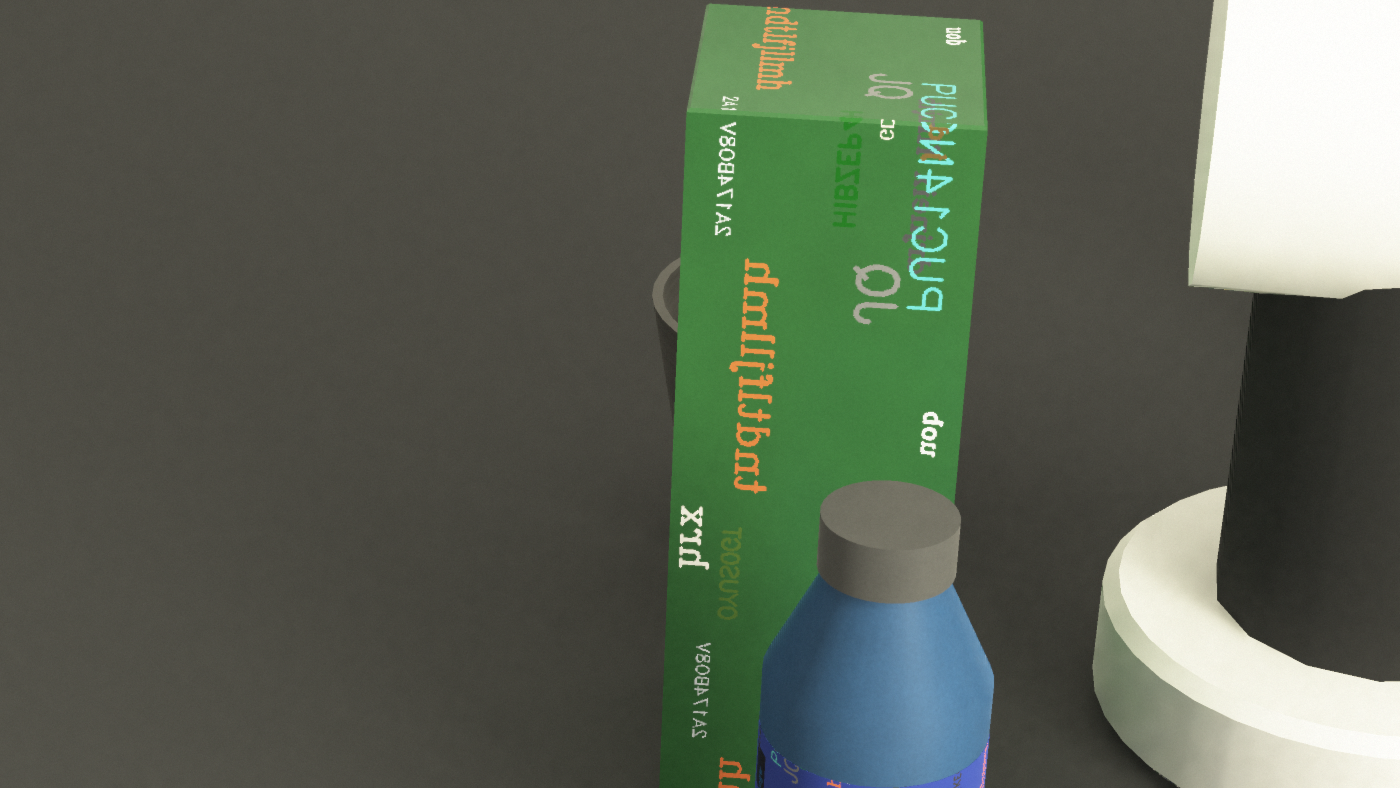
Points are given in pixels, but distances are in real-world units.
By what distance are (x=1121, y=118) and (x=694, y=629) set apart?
51.5cm

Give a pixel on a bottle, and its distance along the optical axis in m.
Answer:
(878, 655), 0.646 m

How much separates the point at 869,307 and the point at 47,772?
248 millimetres

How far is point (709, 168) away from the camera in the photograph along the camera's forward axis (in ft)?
2.258

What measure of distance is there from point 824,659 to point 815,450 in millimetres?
82

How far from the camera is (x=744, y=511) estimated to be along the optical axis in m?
0.728

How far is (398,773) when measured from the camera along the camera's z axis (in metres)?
0.785

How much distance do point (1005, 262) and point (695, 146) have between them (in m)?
0.407

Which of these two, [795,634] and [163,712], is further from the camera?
[163,712]

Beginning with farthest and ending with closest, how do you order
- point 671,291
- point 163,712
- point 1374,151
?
point 671,291 > point 163,712 > point 1374,151

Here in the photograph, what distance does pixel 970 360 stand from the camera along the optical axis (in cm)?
100.8

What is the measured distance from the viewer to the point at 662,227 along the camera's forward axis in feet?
3.585

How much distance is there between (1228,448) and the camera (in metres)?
0.960

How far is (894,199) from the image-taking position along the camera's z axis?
2.259 feet

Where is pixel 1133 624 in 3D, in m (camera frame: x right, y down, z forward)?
(0.113, 0.060, 0.798)

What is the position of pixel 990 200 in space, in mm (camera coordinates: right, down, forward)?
(107, -71, 1126)

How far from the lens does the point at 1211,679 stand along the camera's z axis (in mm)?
775

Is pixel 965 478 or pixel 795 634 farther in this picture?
pixel 965 478
